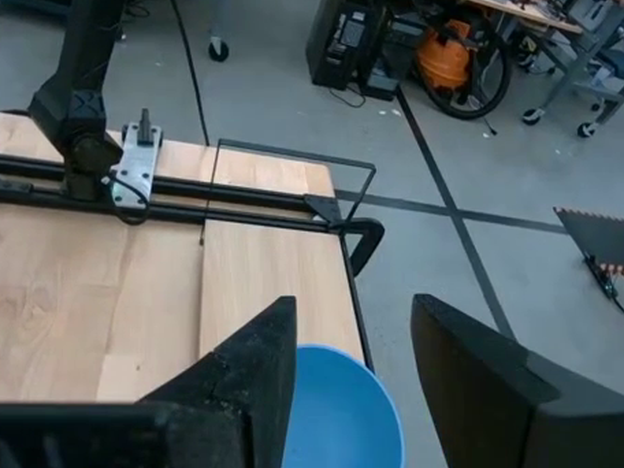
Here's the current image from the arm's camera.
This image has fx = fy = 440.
The distance between the lens and the blue bowl at 342,398 is 1.3 ft.
distance from the surface at 377,252 to the blue bowl at 342,398 is roughly 5.3 ft
The surface at 557,149 sits 10.5 ft from the camera.
